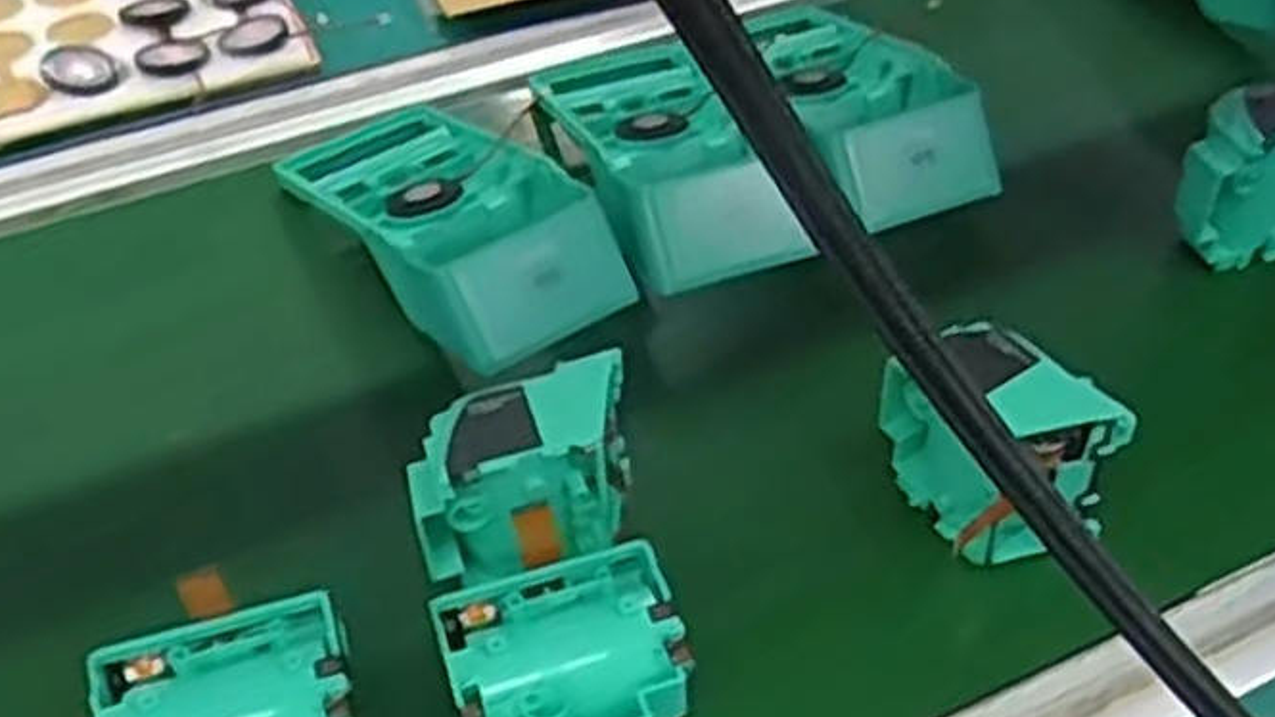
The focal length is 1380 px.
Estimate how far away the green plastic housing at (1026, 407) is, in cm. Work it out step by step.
Endpoints: (877, 424), (1137, 424)
Physical span ≈ 9.2 cm
Span in pixels = 1137 − 877 = 260 px
Depth = focal length × physical span / span in pixels = 1380 × 9.2 / 260 = 48.8 cm
